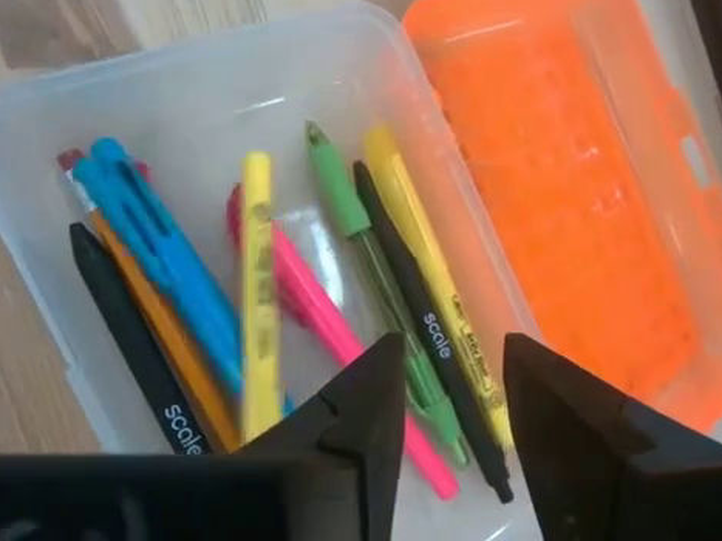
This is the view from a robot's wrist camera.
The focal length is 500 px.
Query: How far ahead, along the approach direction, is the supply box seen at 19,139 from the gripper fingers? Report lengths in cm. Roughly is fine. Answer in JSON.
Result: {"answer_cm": 4}
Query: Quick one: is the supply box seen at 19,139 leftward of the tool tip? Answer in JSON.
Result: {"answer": true}
